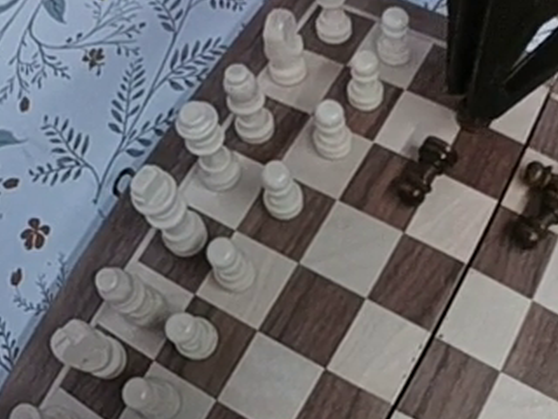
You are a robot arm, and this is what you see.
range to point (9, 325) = 26.4 cm
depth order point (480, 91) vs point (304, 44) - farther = point (304, 44)
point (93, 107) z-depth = 30.7 cm
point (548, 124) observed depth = 24.0 cm
